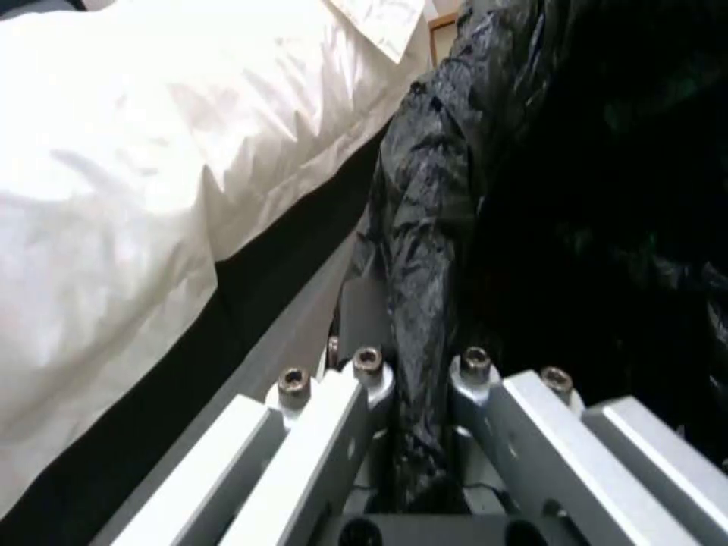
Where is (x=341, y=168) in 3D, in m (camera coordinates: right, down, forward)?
(-0.040, -0.148, 0.704)

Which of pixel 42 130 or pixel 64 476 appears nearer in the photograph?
pixel 42 130

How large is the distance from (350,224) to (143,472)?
0.485 meters

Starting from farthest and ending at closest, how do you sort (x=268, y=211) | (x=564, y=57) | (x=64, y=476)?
(x=268, y=211), (x=64, y=476), (x=564, y=57)

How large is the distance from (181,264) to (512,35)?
0.352 metres

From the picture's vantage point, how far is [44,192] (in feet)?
0.959

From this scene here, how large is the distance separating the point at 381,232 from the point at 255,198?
15.35 inches

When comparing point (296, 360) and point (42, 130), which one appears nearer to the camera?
point (42, 130)

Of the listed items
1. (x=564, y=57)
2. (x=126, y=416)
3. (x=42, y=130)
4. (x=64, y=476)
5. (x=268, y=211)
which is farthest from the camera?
(x=268, y=211)

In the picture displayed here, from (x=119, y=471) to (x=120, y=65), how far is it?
308 mm

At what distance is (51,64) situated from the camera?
31.8 cm

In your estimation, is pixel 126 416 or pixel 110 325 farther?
pixel 126 416

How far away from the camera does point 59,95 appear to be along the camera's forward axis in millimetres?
314

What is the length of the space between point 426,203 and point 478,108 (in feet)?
0.100

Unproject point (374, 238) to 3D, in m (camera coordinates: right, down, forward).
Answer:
(0.004, -0.009, 0.127)

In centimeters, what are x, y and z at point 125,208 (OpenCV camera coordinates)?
(-21.6, -4.4, 33.5)

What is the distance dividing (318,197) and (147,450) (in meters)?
0.380

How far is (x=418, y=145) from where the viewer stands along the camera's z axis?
0.115 meters

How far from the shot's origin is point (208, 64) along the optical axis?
43.6cm

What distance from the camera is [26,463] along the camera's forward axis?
30.3 cm

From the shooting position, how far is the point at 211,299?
18.24 inches

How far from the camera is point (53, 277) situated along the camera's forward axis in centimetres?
29.5

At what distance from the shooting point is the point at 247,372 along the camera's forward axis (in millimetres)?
522
